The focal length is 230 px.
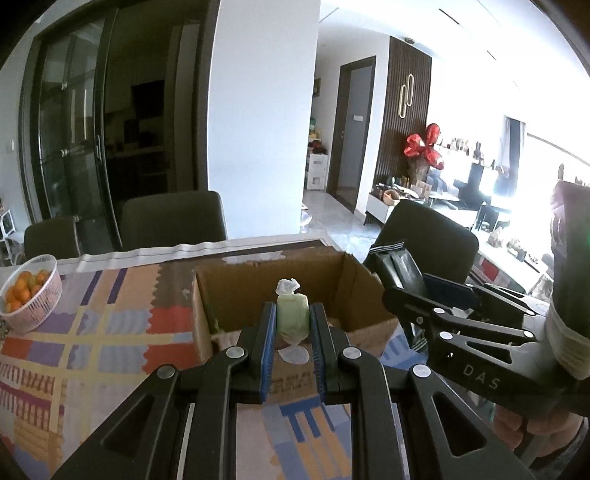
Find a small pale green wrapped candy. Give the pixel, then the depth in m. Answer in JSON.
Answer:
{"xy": [293, 319], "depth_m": 0.114}

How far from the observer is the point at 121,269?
0.474 metres

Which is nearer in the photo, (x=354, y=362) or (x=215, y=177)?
(x=354, y=362)

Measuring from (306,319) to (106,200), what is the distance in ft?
5.459

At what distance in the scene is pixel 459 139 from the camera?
2.357 m

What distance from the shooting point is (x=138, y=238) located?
2.077 ft

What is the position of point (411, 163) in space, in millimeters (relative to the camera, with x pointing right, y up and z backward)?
(1370, 919, -2358)

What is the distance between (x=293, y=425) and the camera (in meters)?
0.234

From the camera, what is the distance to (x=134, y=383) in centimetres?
24.1

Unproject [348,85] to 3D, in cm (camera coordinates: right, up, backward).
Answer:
(80.4, 235.6, -285.4)

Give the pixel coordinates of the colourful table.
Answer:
(90, 334)

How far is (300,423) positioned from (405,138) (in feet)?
9.102

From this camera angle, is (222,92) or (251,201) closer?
(222,92)

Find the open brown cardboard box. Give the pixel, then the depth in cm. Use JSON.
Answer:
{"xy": [252, 285], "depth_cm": 31.8}

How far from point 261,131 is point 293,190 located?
0.427 m

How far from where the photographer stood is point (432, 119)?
218.6cm

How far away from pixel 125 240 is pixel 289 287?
0.744 m

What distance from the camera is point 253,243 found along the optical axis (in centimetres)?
64.5

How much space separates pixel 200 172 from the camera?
1.207 m

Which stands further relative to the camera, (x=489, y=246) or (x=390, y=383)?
(x=489, y=246)
